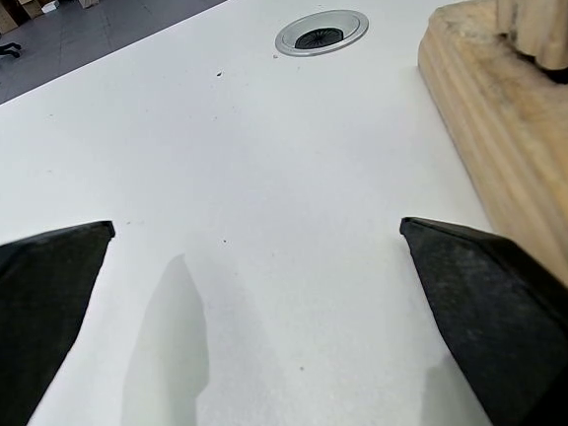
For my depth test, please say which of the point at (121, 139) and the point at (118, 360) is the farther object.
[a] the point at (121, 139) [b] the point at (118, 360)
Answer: a
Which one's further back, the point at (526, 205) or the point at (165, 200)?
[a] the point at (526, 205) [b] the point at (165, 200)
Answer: b
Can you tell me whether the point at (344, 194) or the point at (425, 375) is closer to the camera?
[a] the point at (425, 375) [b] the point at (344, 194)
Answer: a
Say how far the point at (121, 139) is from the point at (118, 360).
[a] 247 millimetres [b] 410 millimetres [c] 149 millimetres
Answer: c
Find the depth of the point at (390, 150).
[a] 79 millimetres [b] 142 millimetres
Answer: b
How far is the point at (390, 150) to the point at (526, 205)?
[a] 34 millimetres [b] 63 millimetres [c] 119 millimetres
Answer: b
